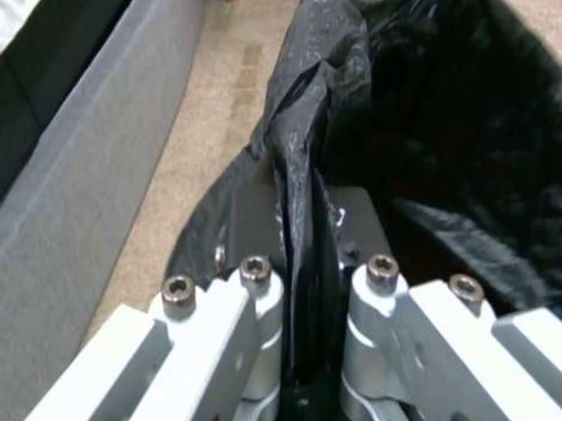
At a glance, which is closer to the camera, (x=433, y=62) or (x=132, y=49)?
(x=433, y=62)

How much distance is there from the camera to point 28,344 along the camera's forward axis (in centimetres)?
42.6

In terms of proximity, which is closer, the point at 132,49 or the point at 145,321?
the point at 145,321

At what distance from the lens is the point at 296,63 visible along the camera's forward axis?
132 millimetres

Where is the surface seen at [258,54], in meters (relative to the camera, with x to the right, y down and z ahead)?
(-0.054, -0.273, 0.892)

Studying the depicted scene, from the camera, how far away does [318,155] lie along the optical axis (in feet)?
0.394

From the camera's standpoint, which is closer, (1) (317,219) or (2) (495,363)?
(2) (495,363)

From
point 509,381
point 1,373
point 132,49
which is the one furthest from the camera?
point 132,49

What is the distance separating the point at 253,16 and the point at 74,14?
54.6 cm

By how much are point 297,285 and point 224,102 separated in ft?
2.421

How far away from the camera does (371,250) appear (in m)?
0.096

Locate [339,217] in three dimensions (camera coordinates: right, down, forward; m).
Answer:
(0.015, 0.001, 0.104)

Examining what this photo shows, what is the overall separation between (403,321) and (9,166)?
0.480 m

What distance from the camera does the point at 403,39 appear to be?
165mm

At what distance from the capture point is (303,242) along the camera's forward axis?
102 millimetres

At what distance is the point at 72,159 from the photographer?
0.486m

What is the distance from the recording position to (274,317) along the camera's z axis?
0.088m

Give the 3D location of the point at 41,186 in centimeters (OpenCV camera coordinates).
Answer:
(-28.3, -2.1, 43.8)

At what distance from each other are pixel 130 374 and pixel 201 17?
1051 millimetres

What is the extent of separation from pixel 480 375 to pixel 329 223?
4.6cm

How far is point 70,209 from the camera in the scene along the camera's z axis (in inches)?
19.17

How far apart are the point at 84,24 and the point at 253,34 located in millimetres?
469

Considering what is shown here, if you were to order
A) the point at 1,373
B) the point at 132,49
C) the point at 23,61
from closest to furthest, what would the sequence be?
the point at 1,373, the point at 23,61, the point at 132,49
